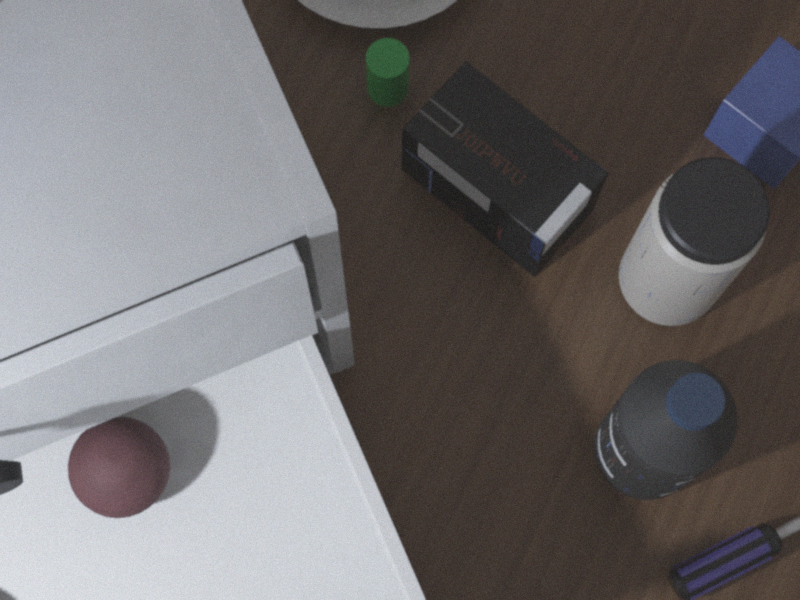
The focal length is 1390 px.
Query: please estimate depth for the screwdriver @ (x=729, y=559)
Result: 34.6 inches.
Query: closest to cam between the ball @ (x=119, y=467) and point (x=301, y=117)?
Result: The ball @ (x=119, y=467).
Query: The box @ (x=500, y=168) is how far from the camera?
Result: 35.1 inches.
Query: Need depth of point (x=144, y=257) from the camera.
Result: 24.7 inches.
